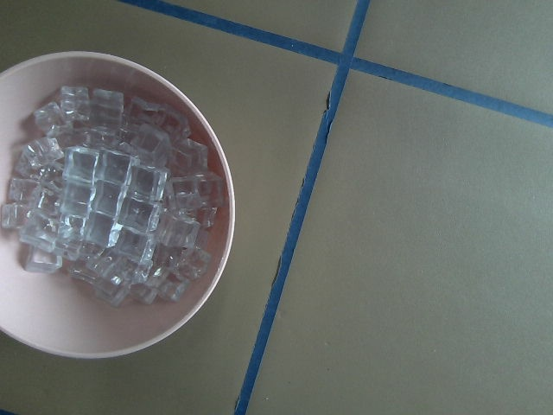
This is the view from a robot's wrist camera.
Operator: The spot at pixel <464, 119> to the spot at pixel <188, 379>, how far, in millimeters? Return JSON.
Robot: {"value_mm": 338}
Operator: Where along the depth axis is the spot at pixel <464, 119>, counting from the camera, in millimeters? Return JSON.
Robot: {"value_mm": 344}
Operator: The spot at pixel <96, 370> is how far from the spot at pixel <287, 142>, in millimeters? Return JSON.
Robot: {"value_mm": 274}
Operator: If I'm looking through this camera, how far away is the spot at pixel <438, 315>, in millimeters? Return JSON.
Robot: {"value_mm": 358}
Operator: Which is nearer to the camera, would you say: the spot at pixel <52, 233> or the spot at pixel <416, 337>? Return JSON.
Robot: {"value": "spot at pixel <52, 233>"}
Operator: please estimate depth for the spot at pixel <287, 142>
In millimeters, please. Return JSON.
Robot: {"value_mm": 349}
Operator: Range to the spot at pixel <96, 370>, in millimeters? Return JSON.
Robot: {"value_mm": 371}
